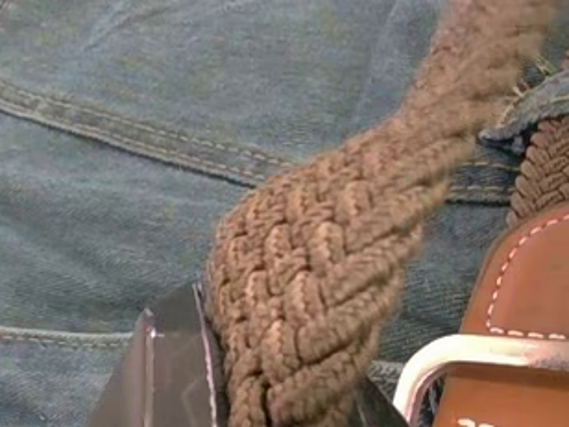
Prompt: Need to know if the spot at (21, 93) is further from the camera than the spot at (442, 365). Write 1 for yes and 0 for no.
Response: 1

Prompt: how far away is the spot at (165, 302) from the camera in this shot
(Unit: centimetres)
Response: 7.5 cm

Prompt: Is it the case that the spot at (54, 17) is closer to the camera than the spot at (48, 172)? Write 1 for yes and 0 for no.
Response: 0

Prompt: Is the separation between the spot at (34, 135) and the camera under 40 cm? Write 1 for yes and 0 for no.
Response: 1

